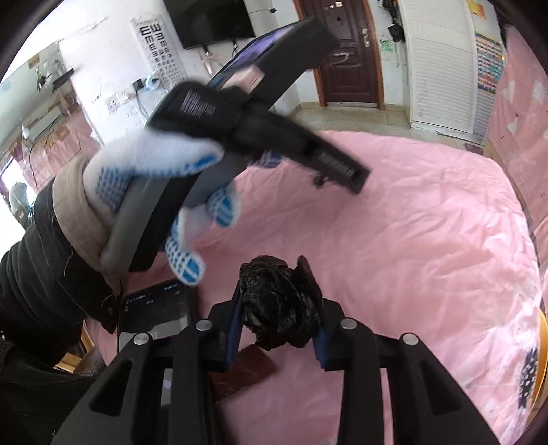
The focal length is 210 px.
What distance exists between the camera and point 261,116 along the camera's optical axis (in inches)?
3.51

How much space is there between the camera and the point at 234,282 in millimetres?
158

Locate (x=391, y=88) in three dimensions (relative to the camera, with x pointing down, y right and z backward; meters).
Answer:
(-1.835, 1.487, -1.878)

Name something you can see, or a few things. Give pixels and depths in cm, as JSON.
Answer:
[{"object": "crumpled black bag", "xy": [278, 308], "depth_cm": 9.3}]

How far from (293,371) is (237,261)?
98 millimetres

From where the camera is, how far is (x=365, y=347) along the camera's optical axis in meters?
0.061

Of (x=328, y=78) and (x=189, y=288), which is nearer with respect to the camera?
(x=189, y=288)

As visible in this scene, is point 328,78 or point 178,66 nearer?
point 178,66

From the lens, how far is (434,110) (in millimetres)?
1406

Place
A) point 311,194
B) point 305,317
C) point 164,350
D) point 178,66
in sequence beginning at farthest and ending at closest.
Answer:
point 178,66, point 311,194, point 305,317, point 164,350

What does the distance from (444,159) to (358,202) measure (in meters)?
0.150

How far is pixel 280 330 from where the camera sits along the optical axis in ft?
0.293

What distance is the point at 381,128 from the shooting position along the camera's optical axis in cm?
178.6

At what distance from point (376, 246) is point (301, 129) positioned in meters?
0.102

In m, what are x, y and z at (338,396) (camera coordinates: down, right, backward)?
(0.091, 0.036, -0.086)

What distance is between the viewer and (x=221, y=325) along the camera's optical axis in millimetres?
79

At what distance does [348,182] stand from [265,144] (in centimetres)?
6.3

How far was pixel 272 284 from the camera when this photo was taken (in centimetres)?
10.0
